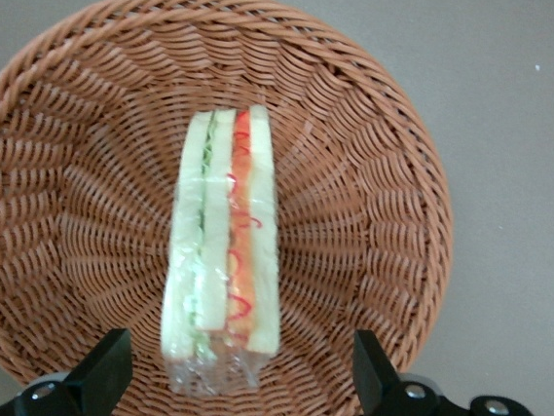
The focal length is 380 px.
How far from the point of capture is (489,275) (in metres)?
0.28

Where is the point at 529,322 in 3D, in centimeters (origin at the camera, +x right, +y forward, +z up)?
(19.4, 29.0, -8.9)

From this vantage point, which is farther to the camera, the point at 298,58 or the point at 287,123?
the point at 287,123

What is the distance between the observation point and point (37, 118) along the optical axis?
217mm

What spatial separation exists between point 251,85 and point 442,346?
242 mm

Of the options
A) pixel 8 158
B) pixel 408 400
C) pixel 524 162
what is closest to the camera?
pixel 408 400

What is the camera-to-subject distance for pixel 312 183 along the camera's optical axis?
0.832ft

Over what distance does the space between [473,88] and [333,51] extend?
0.12 metres

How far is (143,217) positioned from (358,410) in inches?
7.54

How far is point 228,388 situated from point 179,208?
85 mm

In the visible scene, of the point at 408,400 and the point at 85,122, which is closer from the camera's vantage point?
the point at 408,400

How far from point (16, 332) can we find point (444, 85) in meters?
0.32

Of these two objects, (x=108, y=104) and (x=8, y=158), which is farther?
(x=108, y=104)

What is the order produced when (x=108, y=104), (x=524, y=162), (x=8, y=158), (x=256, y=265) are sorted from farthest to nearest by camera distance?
(x=524, y=162) > (x=108, y=104) > (x=8, y=158) > (x=256, y=265)

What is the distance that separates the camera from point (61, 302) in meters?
0.26

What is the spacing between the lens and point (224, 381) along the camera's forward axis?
153 mm

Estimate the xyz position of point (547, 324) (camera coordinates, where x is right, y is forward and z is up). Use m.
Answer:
(0.209, 0.290, -0.090)

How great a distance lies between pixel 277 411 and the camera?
262mm

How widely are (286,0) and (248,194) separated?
0.14 meters

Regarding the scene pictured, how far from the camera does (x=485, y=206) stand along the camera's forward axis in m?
0.27

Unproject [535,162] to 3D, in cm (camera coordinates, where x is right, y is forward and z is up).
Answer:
(17.9, 26.3, 3.2)

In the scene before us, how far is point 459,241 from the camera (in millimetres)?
275

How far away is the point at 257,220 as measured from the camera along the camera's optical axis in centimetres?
18.3
